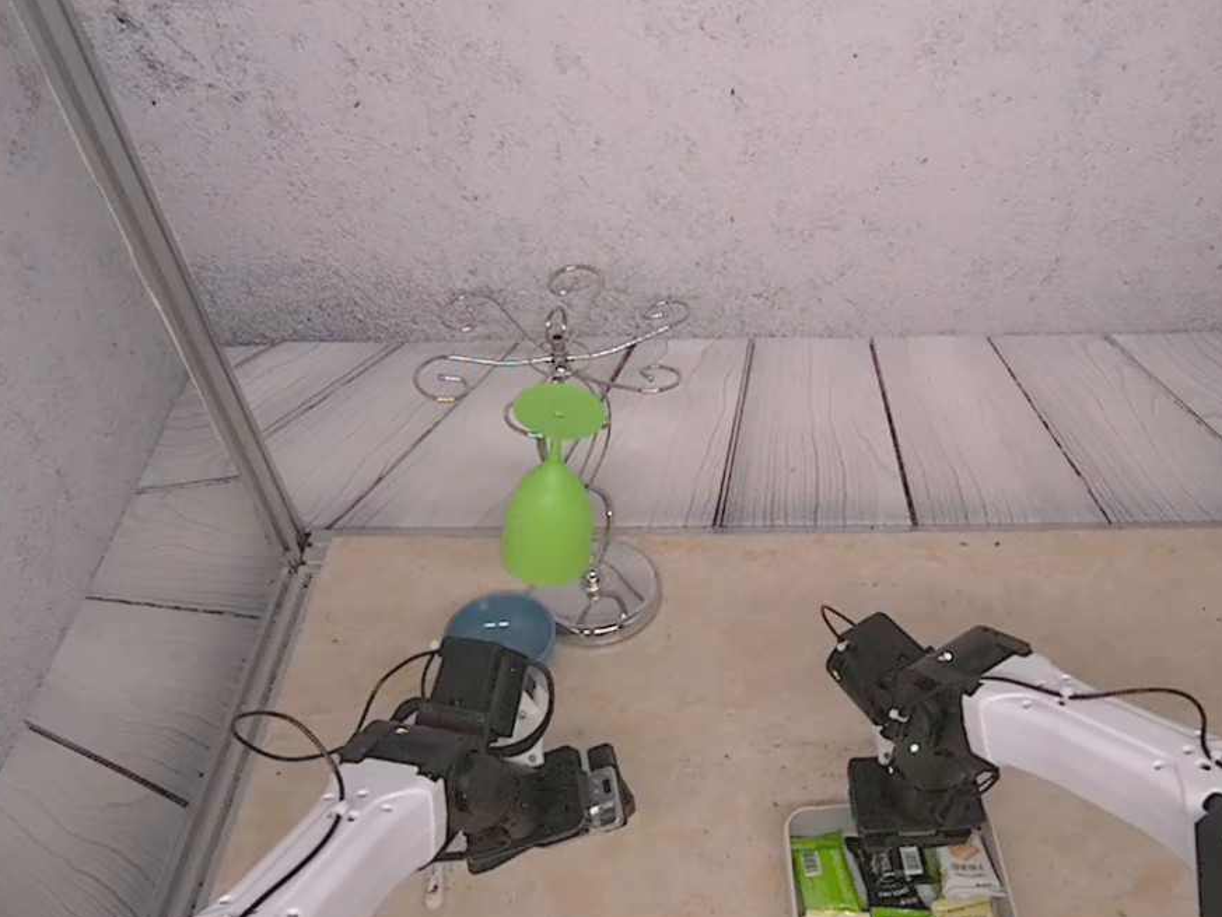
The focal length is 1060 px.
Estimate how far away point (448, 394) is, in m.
0.89
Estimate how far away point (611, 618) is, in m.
1.16
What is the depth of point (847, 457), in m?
1.20
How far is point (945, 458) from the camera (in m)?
1.20
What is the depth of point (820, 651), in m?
1.13
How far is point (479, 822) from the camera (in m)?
0.72
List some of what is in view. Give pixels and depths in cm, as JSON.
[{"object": "silver wire glass rack", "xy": [616, 599], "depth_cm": 122.1}, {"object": "green plastic wine glass", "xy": [546, 531], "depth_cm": 90.9}]
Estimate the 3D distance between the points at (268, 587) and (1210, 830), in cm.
108.2
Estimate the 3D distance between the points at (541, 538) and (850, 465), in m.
0.43
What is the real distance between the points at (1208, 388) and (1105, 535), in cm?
20.2
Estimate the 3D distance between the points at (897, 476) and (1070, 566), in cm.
22.1
